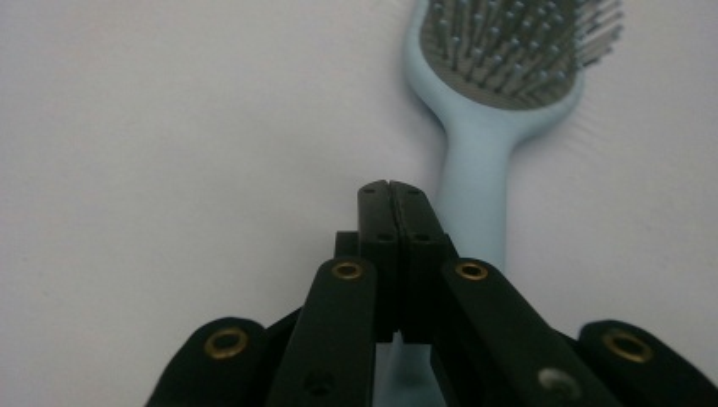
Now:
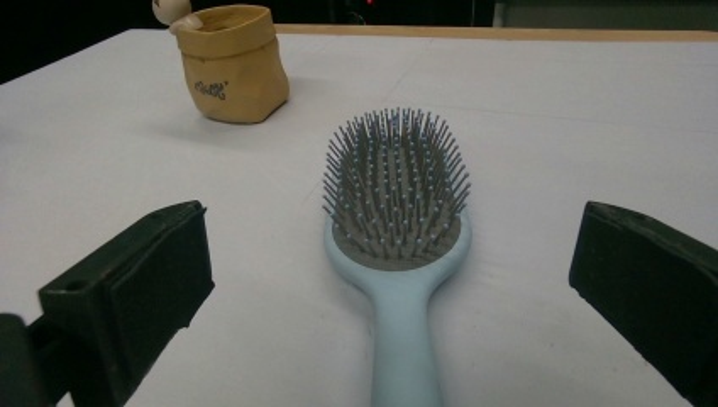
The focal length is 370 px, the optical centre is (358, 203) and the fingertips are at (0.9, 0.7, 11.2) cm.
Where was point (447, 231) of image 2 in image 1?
[561, 81]
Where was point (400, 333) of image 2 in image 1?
[474, 175]
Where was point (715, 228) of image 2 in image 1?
out of view
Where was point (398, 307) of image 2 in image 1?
[479, 146]
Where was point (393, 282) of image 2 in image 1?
[481, 116]
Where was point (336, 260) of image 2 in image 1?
[415, 70]
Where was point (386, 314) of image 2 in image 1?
[462, 150]
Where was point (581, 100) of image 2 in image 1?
out of view
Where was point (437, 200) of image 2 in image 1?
[562, 40]
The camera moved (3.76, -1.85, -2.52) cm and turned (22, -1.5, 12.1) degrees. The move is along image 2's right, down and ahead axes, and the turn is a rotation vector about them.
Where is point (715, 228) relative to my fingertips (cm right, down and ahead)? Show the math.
Same point in image 1: out of view, so can't triangulate
Depth: about 17.5 cm
Right of the camera: about 17.1 cm
Down from the camera: about 1.2 cm
From the fingertips = (right, down, depth) - fingertips = (17.1, 1.2, 17.5) - (0.9, 0.7, 11.2) = (16.2, 0.5, 6.3) cm
Between the fingers? no
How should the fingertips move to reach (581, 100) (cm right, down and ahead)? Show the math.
Same point in image 1: out of view, so can't triangulate
Depth: about 27.4 cm
Right of the camera: about 16.7 cm
Down from the camera: about -7.7 cm
From the fingertips = (right, down, depth) - fingertips = (16.7, -7.7, 27.4) - (0.9, 0.7, 11.2) = (15.8, -8.4, 16.2) cm
Between the fingers? no
